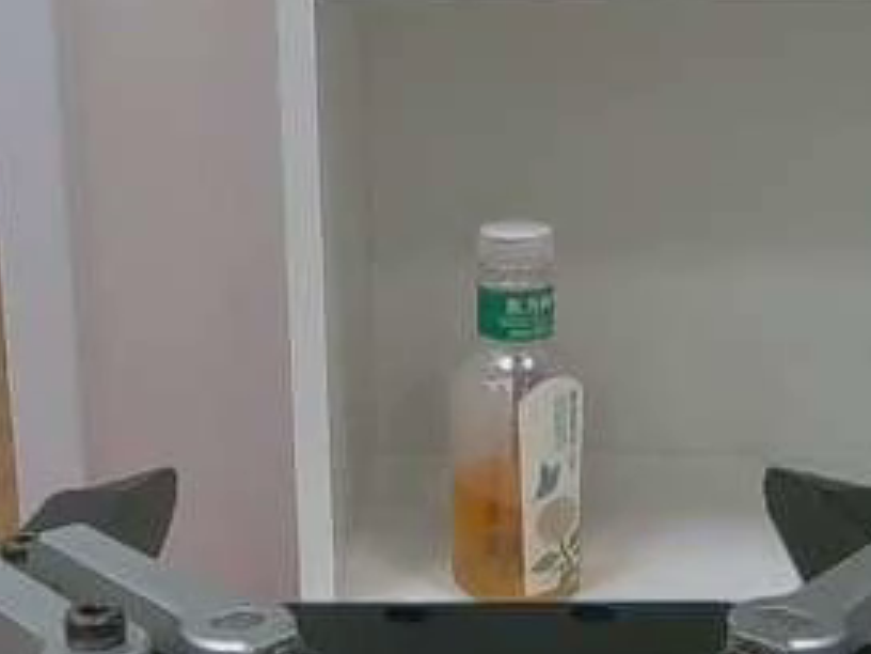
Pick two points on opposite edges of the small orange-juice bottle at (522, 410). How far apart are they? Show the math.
Real span ≈ 6.9 cm
Edge pixels: (453, 410), (584, 410)
Span in the image = 584 - 453 = 131 px
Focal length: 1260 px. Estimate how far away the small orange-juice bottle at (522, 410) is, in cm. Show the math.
Depth = focal length · real span / span in the image = 1260 · 6.9 / 131 = 66.4 cm
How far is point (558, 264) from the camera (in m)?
0.863
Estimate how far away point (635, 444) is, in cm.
88.3
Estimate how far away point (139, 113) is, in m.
0.867
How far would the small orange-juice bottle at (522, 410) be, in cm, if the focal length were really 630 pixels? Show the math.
Depth = focal length · real span / span in the image = 630 · 6.9 / 131 = 33.2 cm
